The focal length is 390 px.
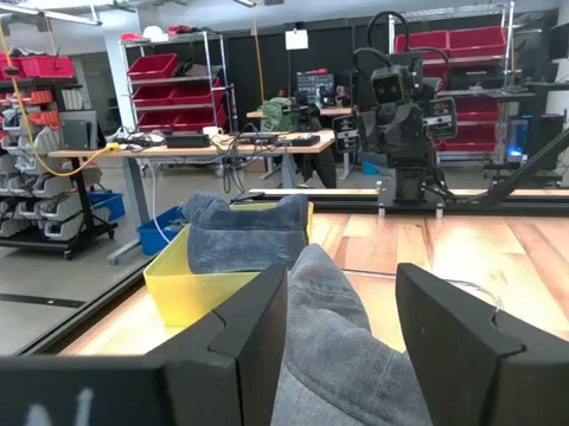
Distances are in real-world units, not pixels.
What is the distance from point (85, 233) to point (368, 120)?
2938 millimetres

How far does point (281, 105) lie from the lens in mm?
3068

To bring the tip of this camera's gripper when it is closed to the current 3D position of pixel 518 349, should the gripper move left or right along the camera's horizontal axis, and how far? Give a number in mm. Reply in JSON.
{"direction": "right", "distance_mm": 19}

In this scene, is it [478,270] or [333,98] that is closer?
[478,270]

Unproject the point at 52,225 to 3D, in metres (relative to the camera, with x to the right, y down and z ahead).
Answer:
(-1.660, 0.090, 2.845)

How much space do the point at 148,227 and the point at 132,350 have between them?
2530 millimetres

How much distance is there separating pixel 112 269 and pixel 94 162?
2.704 ft

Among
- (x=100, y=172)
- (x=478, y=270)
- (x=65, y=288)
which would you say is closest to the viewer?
(x=478, y=270)

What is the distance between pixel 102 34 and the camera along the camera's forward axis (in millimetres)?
4833

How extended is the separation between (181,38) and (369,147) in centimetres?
452.4

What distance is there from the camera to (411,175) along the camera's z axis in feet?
2.316

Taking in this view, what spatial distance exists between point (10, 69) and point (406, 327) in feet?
9.952

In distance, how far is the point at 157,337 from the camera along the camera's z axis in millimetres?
420

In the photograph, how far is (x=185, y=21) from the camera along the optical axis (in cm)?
449.9

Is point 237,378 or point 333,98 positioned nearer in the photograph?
point 237,378

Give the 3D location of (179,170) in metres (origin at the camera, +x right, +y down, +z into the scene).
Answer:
(-1.185, -0.476, 4.443)

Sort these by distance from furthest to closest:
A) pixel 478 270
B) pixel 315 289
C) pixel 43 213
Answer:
pixel 43 213
pixel 478 270
pixel 315 289

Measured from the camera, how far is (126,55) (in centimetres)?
475.3

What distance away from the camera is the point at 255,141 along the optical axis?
2229 millimetres

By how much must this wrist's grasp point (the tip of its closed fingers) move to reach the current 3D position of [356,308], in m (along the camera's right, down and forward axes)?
(0.027, 0.039, 0.127)

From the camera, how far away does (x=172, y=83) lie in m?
4.527

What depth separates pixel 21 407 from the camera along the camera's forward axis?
1.46 inches

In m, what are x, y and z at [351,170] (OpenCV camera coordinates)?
(0.684, -0.427, 3.880)

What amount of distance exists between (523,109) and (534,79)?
0.286 meters

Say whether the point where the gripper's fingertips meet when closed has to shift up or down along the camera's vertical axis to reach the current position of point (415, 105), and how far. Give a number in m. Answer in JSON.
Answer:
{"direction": "up", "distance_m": 0.169}

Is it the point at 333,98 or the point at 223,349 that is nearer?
the point at 223,349

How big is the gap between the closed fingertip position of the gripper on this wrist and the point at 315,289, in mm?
134
